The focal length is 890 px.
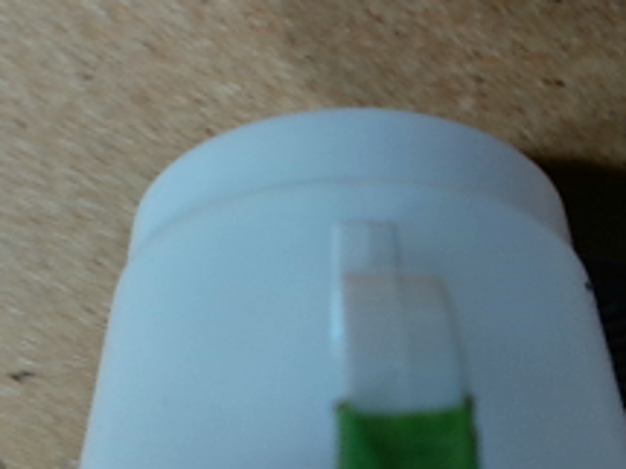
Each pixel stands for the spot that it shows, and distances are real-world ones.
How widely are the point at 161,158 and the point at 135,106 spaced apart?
0.054 feet

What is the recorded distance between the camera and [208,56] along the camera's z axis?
0.187 metres

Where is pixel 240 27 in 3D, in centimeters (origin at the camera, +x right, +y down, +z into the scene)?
(-1.5, -4.2, 18.2)

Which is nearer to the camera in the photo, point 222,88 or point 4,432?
point 222,88

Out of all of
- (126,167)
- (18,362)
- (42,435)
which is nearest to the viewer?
(126,167)

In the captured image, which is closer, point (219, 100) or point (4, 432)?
point (219, 100)

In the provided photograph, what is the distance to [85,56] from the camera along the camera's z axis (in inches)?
7.41

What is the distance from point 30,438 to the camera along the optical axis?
32.0 centimetres

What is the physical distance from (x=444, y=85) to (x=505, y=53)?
0.047 ft

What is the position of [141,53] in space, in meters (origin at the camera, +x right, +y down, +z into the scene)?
(-0.036, -0.038, 0.188)

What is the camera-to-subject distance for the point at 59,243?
236 mm

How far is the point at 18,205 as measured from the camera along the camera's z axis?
22.5 centimetres

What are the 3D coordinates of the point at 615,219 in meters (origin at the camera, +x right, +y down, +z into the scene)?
(0.066, -0.003, 0.195)

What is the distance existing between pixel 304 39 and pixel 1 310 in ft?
0.438

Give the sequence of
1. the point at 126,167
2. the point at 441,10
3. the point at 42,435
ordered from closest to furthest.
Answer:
the point at 441,10, the point at 126,167, the point at 42,435

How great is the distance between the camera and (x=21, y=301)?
10.10 inches

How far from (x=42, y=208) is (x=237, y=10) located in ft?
0.265

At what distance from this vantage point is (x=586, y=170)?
0.676 ft

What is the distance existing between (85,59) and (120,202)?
0.045m

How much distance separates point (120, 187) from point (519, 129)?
9.6 cm

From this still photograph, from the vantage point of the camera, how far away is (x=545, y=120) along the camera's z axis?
0.198 m

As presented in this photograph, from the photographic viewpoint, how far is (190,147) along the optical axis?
0.680ft

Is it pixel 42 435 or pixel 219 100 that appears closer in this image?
pixel 219 100
